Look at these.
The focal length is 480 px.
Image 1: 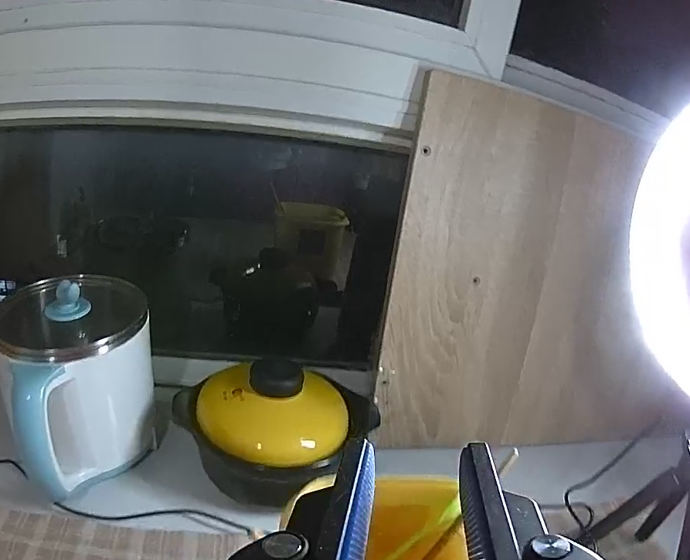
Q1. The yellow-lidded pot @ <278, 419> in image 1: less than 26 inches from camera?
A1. Yes.

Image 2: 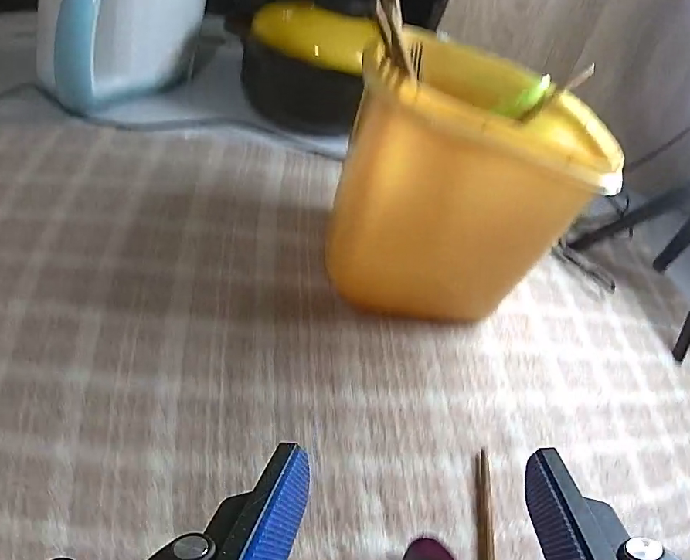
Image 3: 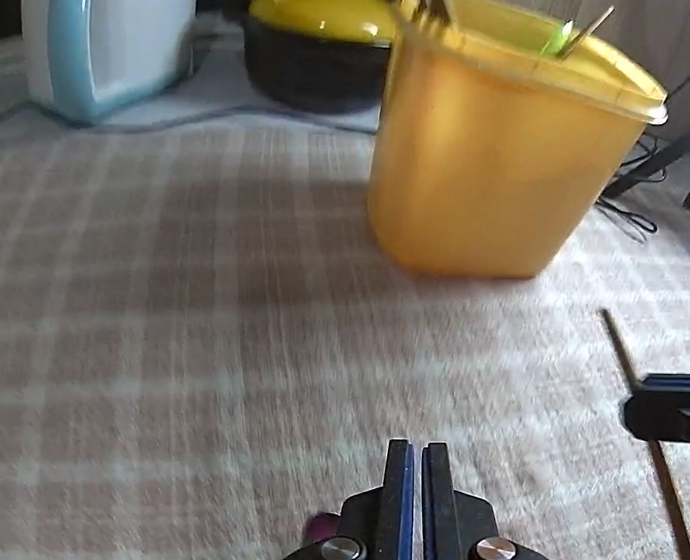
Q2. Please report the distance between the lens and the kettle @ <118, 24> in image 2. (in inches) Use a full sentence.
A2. Looking through the camera, the kettle @ <118, 24> in image 2 is about 12.3 inches away.

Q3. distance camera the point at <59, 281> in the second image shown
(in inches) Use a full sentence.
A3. The point at <59, 281> in the second image shown has a depth from the camera of 9.4 inches.

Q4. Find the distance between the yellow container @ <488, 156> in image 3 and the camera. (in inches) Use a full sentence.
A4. The camera is separated from the yellow container @ <488, 156> in image 3 by 8.1 inches.

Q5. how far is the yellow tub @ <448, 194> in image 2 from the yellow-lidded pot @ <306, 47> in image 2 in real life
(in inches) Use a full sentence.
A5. Measured in 3D, the distance from the yellow-lidded pot @ <306, 47> in image 2 to the yellow tub @ <448, 194> in image 2 is 8.4 inches.

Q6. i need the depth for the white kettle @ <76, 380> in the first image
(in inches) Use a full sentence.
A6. Along the camera's viewing axis, the white kettle @ <76, 380> in the first image is 13.4 inches out.

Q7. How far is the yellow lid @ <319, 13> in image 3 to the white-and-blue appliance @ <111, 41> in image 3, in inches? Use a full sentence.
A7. The vector from the yellow lid @ <319, 13> in image 3 to the white-and-blue appliance @ <111, 41> in image 3 has a length of 6.5 inches.

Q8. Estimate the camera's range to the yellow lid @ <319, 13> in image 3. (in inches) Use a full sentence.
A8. The depth at the yellow lid @ <319, 13> in image 3 is 13.1 inches.

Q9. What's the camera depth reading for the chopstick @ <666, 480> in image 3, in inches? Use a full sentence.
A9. The range from the camera to the chopstick @ <666, 480> in image 3 is 7.6 inches.

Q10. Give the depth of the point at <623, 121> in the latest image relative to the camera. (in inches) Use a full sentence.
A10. The depth of the point at <623, 121> in the latest image is 7.3 inches.

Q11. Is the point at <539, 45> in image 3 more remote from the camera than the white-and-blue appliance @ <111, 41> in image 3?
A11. No.

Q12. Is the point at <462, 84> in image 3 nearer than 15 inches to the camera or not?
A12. Yes.

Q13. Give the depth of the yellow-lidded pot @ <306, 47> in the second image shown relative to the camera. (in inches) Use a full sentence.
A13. Relative to the camera, the yellow-lidded pot @ <306, 47> in the second image shown sits at a depth of 13.8 inches.

